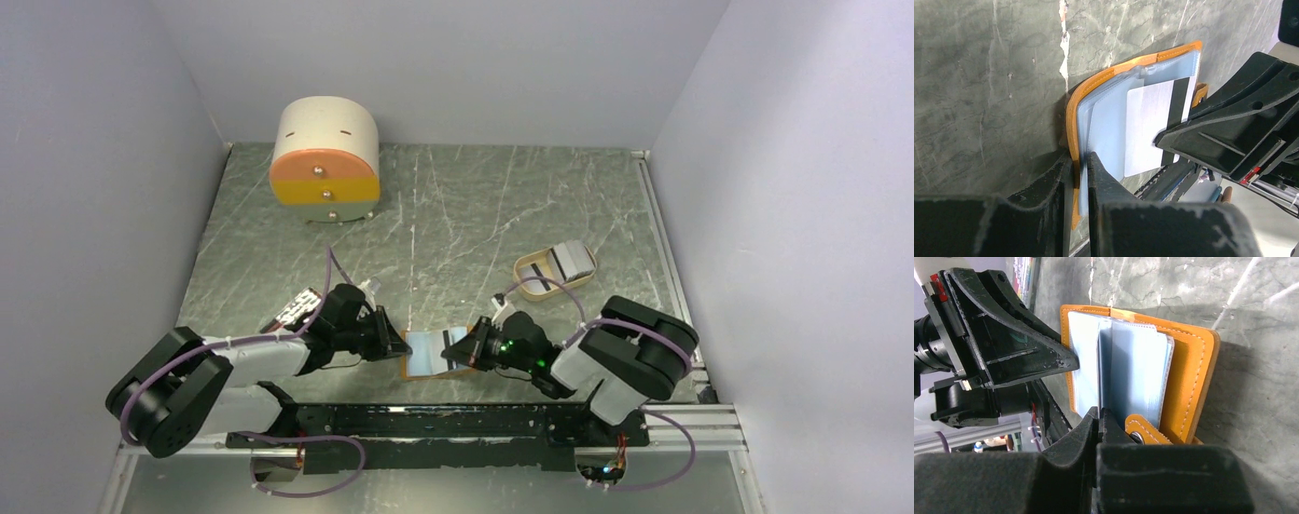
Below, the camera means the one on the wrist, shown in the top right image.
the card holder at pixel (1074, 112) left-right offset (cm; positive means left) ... 0.3
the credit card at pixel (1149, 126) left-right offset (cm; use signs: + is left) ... -5.1
